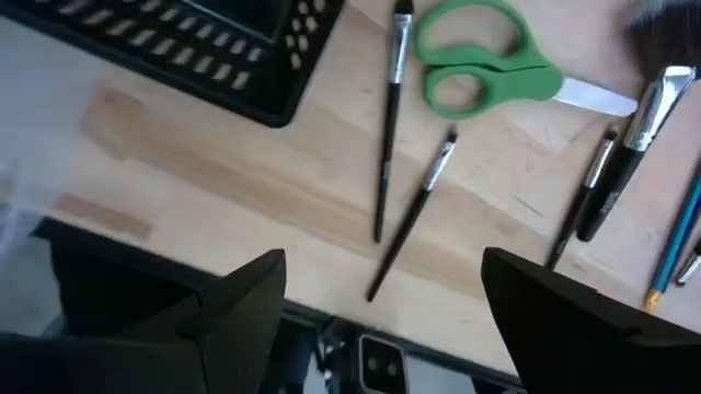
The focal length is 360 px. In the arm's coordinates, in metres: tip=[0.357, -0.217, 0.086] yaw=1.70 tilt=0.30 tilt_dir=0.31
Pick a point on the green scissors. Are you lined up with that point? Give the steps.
Green scissors: pixel (481, 71)
Where the gripper would land: (363, 129)
Error right in the picture ≈ 0.055 m
Error up in the picture ≈ 0.029 m
Picture right, in the arm's axes = (cos(yaw), sin(yaw)) = (cos(1.70), sin(1.70)) = (-0.129, 0.992)
Picture up, in the arm's axes = (-sin(yaw), cos(yaw)) = (-0.992, -0.129)
Move = error right · picture right + error up · picture up = 0.055 · (-0.129, 0.992) + 0.029 · (-0.992, -0.129) = (-0.036, 0.051) m
New position = tip + move = (0.357, -0.217) + (-0.036, 0.051) = (0.321, -0.166) m
Length of the move = √((-0.036)² + 0.051²) = 0.062 m
Lined up (within 0.02 m)? 0.062 ≥ 0.02, so no
